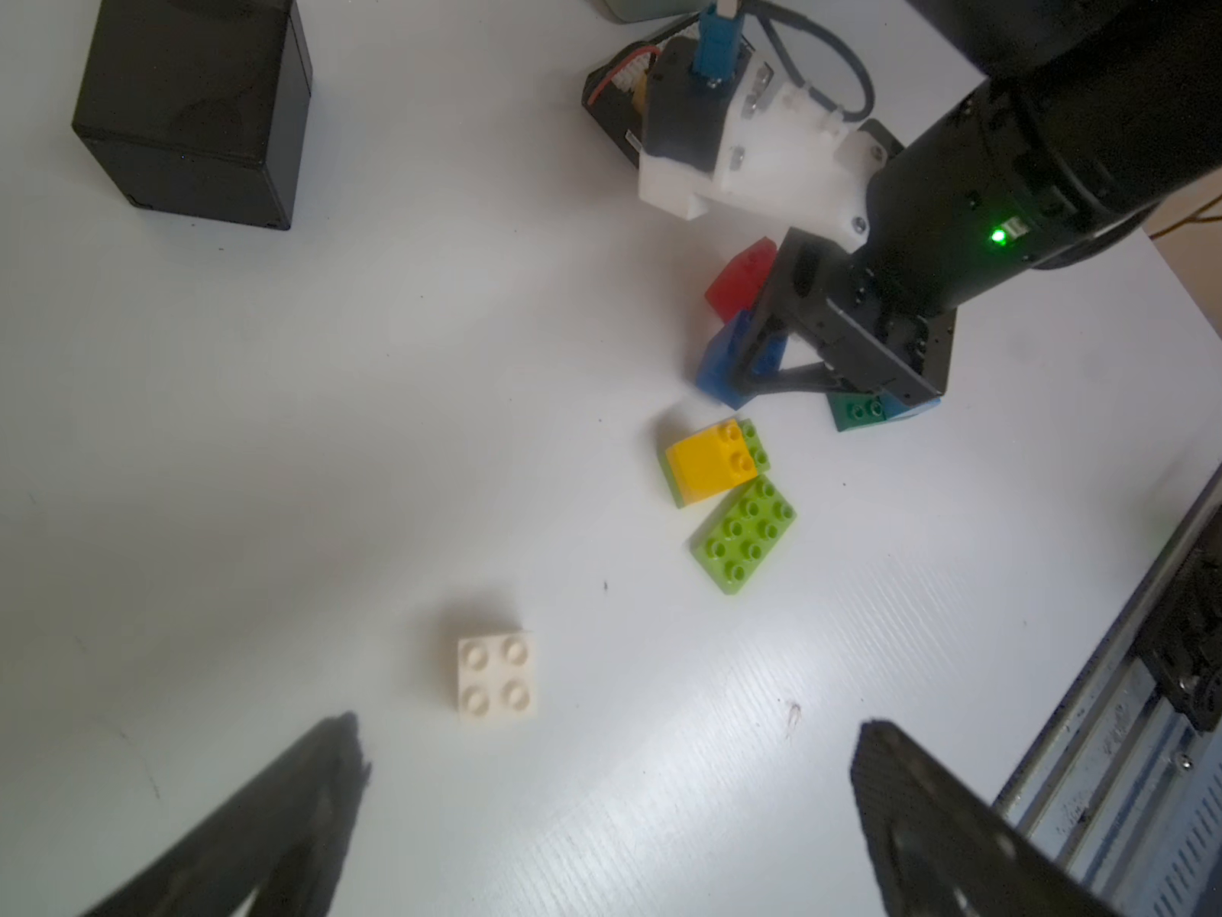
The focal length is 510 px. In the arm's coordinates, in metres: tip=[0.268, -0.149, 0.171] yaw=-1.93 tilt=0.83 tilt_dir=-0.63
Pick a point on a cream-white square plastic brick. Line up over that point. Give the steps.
Cream-white square plastic brick: pixel (496, 685)
Going straight down, the gripper lands at: (523, 687)
Gap right in the picture ~ -0.011 m
Gap up in the picture ~ 0.000 m
Picture right, in the arm's axes = (cos(yaw), sin(yaw)) = (cos(-1.93), sin(-1.93)) = (-0.352, -0.936)
Picture up, in the arm's axes = (-sin(yaw), cos(yaw)) = (0.936, -0.352)
Move = gap right * picture right + gap up * picture up = -0.011 * (-0.352, -0.936) + 0.000 * (0.936, -0.352) = (0.004, 0.010) m
New position = tip + move = (0.268, -0.149) + (0.004, 0.010) = (0.272, -0.139) m
Distance to move = sqrt(0.004**2 + 0.010**2) = 0.011 m
Lined up before moving (within 0.02 m)? 0.011 < 0.02, so yes
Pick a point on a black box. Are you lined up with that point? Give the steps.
Black box: pixel (195, 84)
Going straight down, the gripper lands at: (523, 687)
Gap right in the picture ~ -0.155 m
Gap up in the picture ~ 0.230 m
Picture right, in the arm's axes = (cos(yaw), sin(yaw)) = (cos(-1.93), sin(-1.93)) = (-0.352, -0.936)
Picture up, in the arm's axes = (-sin(yaw), cos(yaw)) = (0.936, -0.352)
Move = gap right * picture right + gap up * picture up = -0.155 * (-0.352, -0.936) + 0.230 * (0.936, -0.352) = (0.270, 0.064) m
New position = tip + move = (0.268, -0.149) + (0.270, 0.064) = (0.538, -0.085) m
Distance to move = sqrt(0.270**2 + 0.064**2) = 0.277 m
Lined up (within 0.02 m)? 0.277 >= 0.02, so no
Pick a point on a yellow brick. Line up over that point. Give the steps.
Yellow brick: pixel (709, 463)
Going straight down, the gripper lands at: (523, 687)
Gap right in the picture ~ 0.093 m
Gap up in the picture ~ 0.098 m
Picture right, in the arm's axes = (cos(yaw), sin(yaw)) = (cos(-1.93), sin(-1.93)) = (-0.352, -0.936)
Picture up, in the arm's axes = (-sin(yaw), cos(yaw)) = (0.936, -0.352)
Move = gap right * picture right + gap up * picture up = 0.093 * (-0.352, -0.936) + 0.098 * (0.936, -0.352) = (0.059, -0.122) m
New position = tip + move = (0.268, -0.149) + (0.059, -0.122) = (0.327, -0.271) m
Distance to move = sqrt(0.059**2 + (-0.122)**2) = 0.136 m
Lined up before moving (within 0.02 m)? 0.136 >= 0.02, so no
